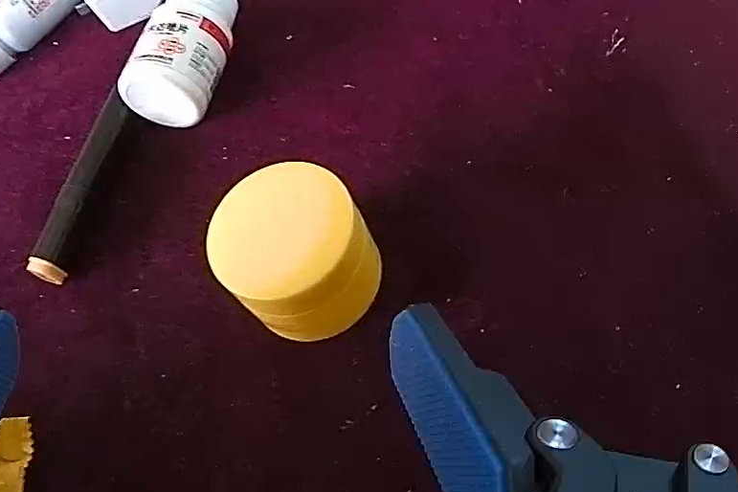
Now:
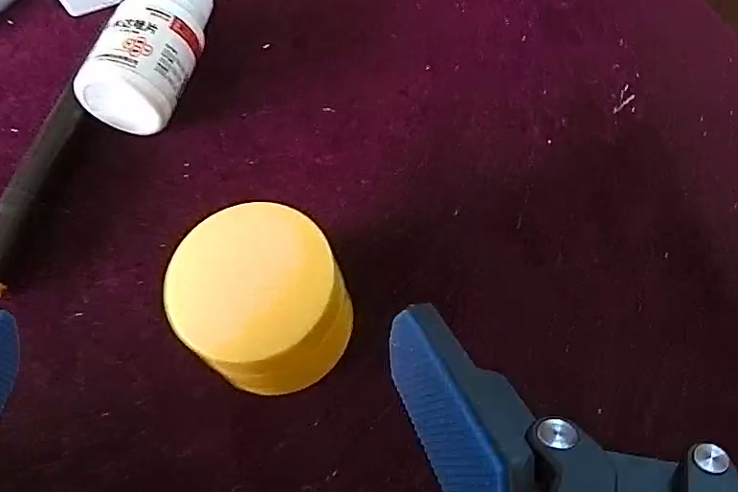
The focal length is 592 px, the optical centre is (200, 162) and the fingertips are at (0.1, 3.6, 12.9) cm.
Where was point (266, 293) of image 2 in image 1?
[295, 237]
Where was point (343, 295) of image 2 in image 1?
[369, 241]
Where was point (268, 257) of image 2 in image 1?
[297, 204]
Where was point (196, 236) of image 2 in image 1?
[232, 195]
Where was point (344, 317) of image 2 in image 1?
[370, 260]
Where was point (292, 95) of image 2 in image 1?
[315, 77]
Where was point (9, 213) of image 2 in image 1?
[66, 206]
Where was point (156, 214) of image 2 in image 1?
[200, 195]
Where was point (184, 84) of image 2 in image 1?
[217, 78]
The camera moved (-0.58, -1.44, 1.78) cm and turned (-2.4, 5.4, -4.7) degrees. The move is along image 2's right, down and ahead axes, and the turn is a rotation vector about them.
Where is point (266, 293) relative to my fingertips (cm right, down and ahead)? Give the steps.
Same point in image 1: (295, 237)
Lens distortion: small
Corrected for the turn = (295, 237) rotated by (2.4, -5.4, 4.7) degrees = (233, 216)
Shift in y = 216 - 293 = -77 px
Pixels from centre = 216 - 162 = 54 px
Depth = (focal length * move down - pixels from centre * move ahead) / shift = (592 * (-1.44) - 54 * 1.78) / (-77) = (-852.48 - 96.12) / (-77) = -948.6 / (-77) = 12.3 cm
Right of the camera = (x - centre x) * depth / focal length = (266 - 200) * 12.3 / 592 = 1.4 cm
Down from the camera = (y - centre y) * depth / focal length = (293 - 162) * 12.3 / 592 = 2.7 cm
From the fingertips = (right, down, depth) - fingertips = (1.4, 2.7, 12.3) - (0.1, 3.6, 12.9) = (1.3, -0.9, -0.6) cm
Between the fingers? maybe
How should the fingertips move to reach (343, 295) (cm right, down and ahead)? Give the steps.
Same point in image 1: (369, 241)
Lens distortion: small
Corrected for the turn = (369, 241) rotated by (2.4, -5.4, 4.7) degrees = (304, 225)
Shift in y = 225 - 295 = -70 px
Pixels from centre = 225 - 162 = 63 px
Depth = (focal length * move down - pixels from centre * move ahead) / shift = (592 * (-1.44) - 63 * 1.78) / (-70) = (-852.48 - 112.14) / (-70) = -964.62 / (-70) = 13.8 cm
Right of the camera ~ 3.5 cm
Down from the camera ~ 3.2 cm
From the fingertips = (right, down, depth) - fingertips = (3.5, 3.2, 13.8) - (0.1, 3.6, 12.9) = (3.4, -0.4, 0.9) cm
Between the fingers? maybe
